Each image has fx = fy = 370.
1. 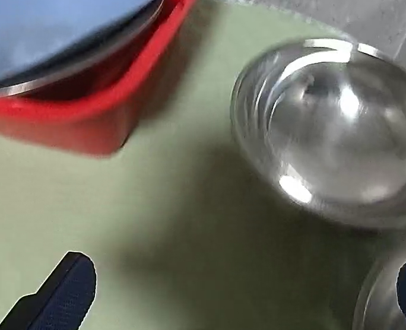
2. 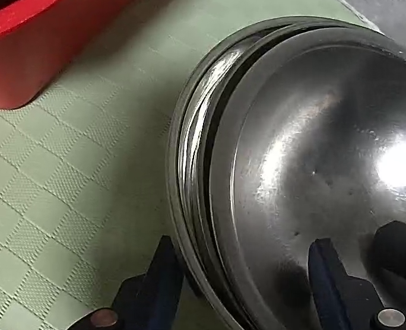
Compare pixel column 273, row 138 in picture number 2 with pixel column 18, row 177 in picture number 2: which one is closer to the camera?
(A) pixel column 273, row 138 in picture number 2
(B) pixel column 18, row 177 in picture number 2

A

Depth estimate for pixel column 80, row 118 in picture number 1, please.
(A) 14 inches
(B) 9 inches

B

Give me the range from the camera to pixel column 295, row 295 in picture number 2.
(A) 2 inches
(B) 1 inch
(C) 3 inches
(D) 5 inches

D

